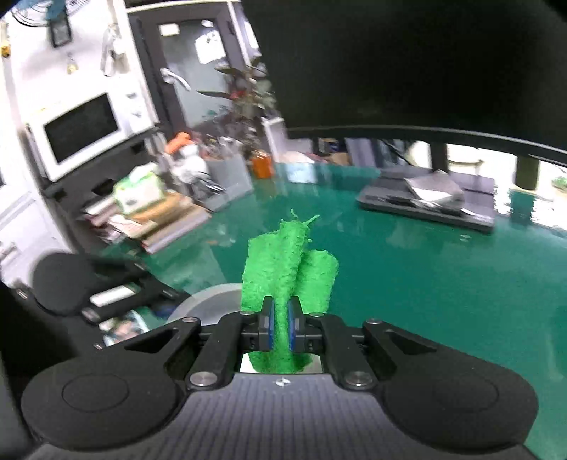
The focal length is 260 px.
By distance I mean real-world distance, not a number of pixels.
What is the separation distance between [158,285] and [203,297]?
0.033 meters

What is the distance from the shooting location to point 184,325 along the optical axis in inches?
3.24

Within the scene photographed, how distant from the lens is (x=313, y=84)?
1.222 feet

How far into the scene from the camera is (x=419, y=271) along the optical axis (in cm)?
25.8

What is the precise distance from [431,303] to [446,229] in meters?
0.135

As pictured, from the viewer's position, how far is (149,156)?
3.724 feet

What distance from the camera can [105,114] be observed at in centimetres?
70.3

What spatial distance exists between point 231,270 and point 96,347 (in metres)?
0.247

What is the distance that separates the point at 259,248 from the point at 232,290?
39 millimetres

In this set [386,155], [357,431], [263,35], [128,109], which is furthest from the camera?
[386,155]

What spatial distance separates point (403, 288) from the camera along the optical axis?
24.7 centimetres

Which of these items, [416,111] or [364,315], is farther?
[416,111]

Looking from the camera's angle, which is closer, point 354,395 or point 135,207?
point 354,395

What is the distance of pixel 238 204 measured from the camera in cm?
54.0

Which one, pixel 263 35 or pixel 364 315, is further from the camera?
pixel 263 35

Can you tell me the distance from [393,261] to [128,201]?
0.481m

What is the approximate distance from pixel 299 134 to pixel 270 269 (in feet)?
1.236

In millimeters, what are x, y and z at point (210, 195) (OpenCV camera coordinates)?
(-148, -99, 560)

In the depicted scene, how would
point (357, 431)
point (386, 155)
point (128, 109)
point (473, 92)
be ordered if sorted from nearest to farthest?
point (357, 431), point (473, 92), point (128, 109), point (386, 155)

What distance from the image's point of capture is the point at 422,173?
0.415 metres

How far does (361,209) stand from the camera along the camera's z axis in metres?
0.397

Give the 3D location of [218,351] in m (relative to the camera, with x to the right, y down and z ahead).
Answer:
(-0.017, 0.031, 0.068)

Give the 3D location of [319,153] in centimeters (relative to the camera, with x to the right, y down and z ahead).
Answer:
(30.6, -65.0, 187.9)
